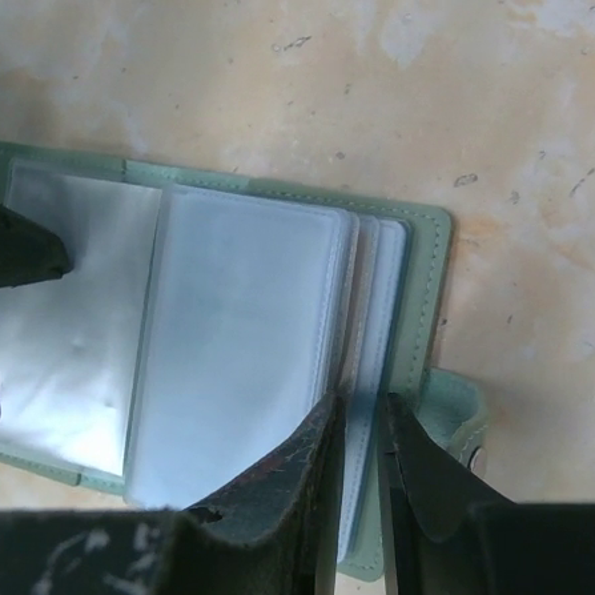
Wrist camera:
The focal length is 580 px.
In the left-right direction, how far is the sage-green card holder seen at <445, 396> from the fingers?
About 2.2 centimetres right.
